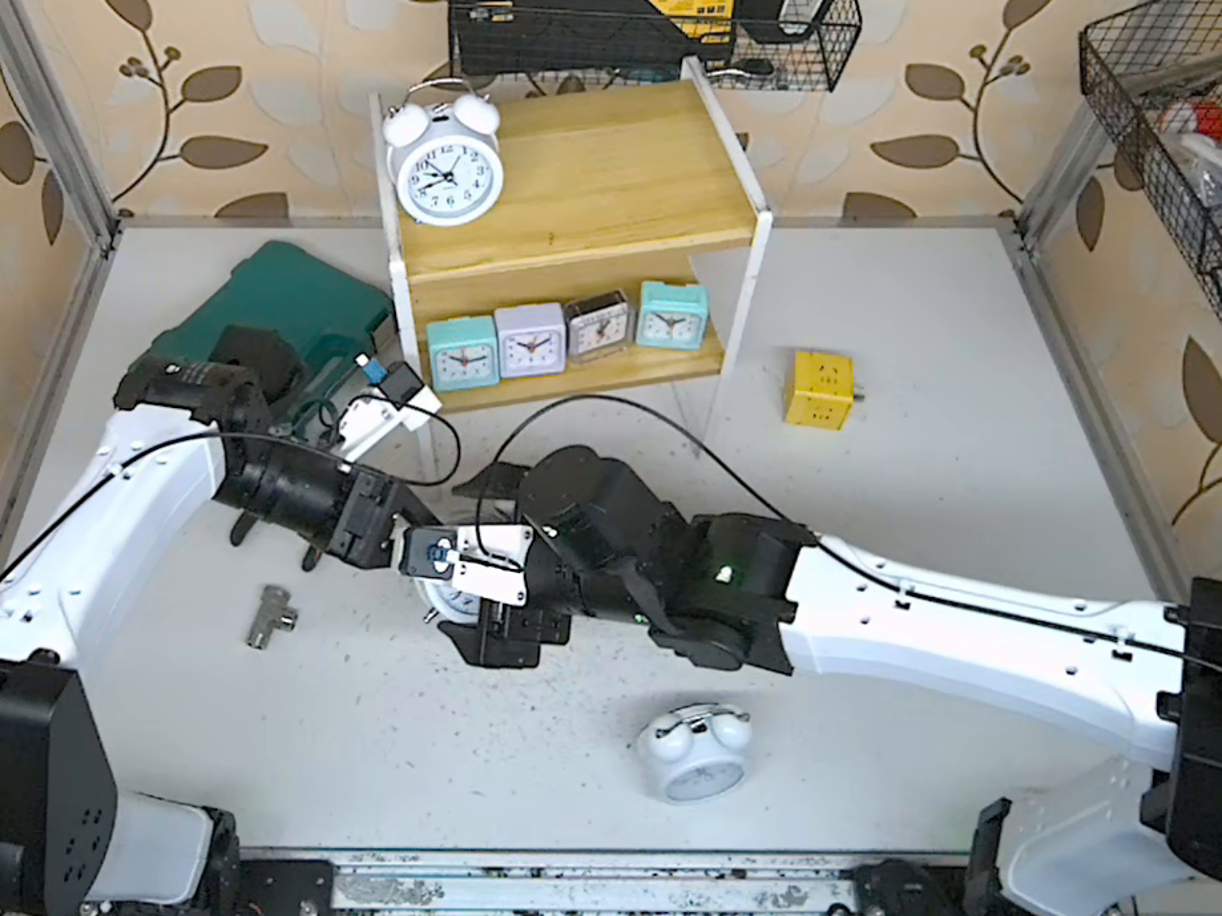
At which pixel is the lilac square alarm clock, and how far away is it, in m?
(532, 338), 0.861 m
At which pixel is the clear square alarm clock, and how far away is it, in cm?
(596, 327), 87.5 cm
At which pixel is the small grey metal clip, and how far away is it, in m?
(274, 610), 0.899 m
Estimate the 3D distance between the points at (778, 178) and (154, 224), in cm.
79.0
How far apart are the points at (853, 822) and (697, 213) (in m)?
0.52
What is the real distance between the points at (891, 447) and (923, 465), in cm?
3.8
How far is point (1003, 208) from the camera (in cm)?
125.4
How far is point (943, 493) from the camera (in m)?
0.99
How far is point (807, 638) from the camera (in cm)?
51.8
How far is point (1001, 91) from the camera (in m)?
1.10
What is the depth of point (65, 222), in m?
1.20
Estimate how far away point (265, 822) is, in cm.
81.8
